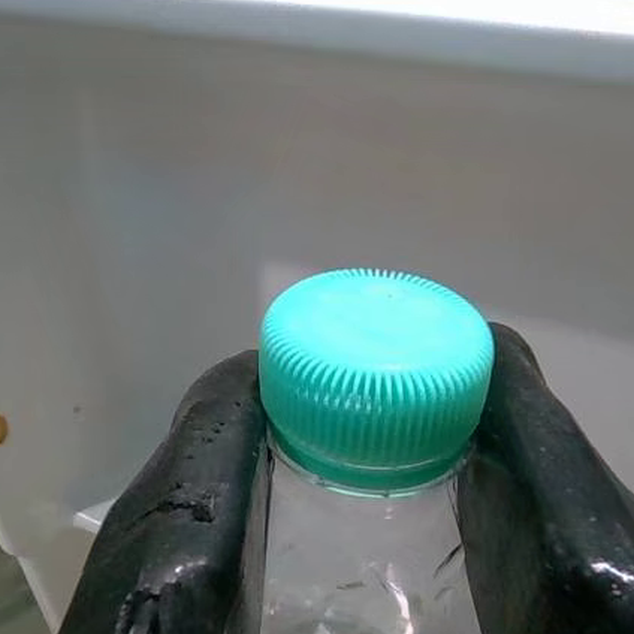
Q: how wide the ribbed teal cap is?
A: The ribbed teal cap measures 0.03 m across.
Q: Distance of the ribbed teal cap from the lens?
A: The distance between the lens and the ribbed teal cap is 0.07 m.
